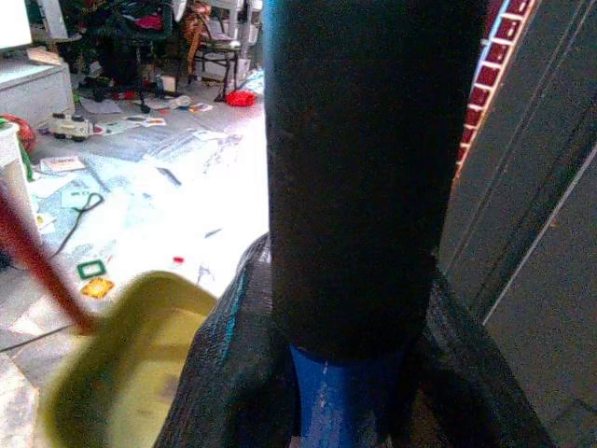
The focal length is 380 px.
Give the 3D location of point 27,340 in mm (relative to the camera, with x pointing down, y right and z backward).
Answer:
(306, -691, -956)

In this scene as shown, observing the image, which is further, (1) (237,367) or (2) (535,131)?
(2) (535,131)

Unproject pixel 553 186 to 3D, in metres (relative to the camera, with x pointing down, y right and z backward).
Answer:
(-0.035, 0.267, -0.398)

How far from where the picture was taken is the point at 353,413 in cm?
6.2

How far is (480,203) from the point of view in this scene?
0.422 metres

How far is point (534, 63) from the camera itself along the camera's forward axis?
34.5 centimetres

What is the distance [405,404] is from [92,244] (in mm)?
1437

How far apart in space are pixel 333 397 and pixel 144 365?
1.527ft

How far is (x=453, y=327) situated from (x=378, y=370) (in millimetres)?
15

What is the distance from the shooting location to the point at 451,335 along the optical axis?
0.062 metres

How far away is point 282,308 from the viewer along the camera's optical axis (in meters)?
0.061

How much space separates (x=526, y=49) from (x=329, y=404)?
1.276ft

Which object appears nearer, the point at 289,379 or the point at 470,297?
the point at 289,379

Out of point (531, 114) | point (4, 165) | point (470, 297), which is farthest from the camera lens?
point (4, 165)

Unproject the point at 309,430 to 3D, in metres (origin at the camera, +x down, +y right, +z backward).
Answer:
(0.037, 0.002, -0.065)

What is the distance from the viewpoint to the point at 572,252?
409 mm

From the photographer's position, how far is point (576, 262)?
0.409 m

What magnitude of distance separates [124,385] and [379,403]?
46.6cm

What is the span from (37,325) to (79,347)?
0.786 metres

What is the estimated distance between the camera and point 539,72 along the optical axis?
1.141 feet

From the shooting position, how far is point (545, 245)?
424 millimetres

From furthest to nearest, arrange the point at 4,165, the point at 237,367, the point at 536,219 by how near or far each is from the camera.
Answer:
the point at 4,165 → the point at 536,219 → the point at 237,367

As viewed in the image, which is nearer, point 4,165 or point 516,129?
point 516,129
